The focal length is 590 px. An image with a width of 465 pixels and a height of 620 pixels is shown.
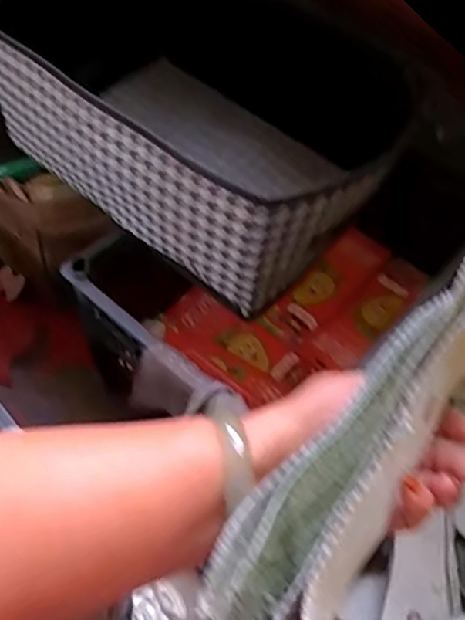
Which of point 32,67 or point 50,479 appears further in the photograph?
point 32,67

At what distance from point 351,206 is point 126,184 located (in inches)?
9.14

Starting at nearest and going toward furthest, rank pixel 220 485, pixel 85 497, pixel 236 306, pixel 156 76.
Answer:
1. pixel 85 497
2. pixel 220 485
3. pixel 236 306
4. pixel 156 76

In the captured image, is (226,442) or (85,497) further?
(226,442)

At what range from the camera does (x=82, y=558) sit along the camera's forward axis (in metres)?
0.25

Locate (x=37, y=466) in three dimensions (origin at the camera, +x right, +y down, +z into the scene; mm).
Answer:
(-86, 69, 263)

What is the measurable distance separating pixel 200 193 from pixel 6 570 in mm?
372

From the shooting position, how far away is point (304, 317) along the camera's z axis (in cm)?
88.6

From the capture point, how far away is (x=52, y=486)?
0.26 m

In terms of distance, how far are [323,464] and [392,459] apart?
35 mm

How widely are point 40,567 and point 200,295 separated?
653 mm

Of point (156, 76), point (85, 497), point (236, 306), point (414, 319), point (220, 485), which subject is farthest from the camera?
point (156, 76)

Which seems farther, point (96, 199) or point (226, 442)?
point (96, 199)

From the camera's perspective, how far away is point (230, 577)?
24.9 cm

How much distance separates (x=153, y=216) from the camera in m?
0.62

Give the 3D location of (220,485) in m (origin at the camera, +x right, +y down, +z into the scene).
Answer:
(-0.006, 0.083, 0.284)

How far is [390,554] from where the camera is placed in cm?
68.4

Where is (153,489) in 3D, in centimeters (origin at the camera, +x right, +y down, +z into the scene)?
(-3.6, 8.1, 27.0)

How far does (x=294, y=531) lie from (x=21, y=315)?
0.74 meters

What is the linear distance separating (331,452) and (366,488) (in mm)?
23

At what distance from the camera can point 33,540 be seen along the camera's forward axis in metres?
0.24

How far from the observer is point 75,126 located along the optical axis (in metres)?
0.61

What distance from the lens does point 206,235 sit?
0.58 m
